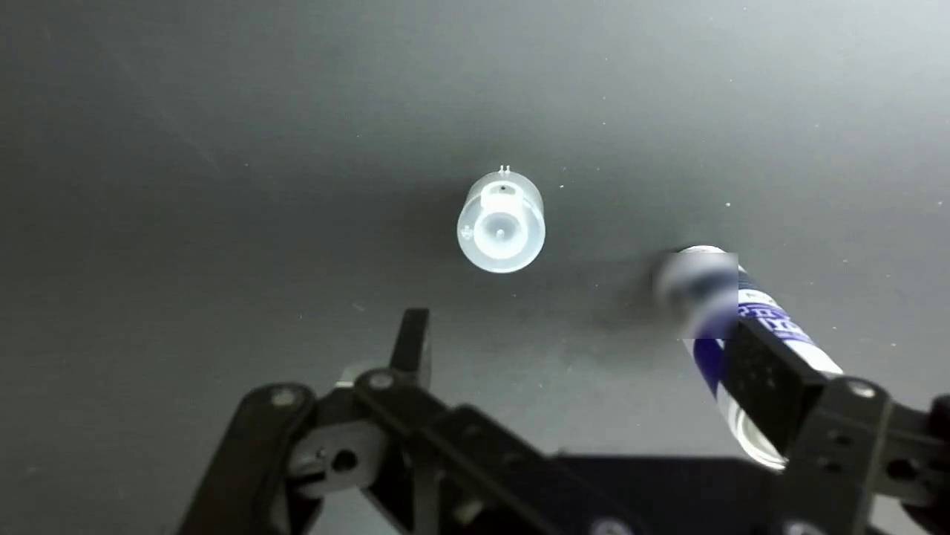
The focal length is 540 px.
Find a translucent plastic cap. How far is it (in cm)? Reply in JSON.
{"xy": [502, 210], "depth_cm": 35.5}
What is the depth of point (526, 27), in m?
0.363
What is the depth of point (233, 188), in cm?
42.3
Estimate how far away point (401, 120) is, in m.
0.393
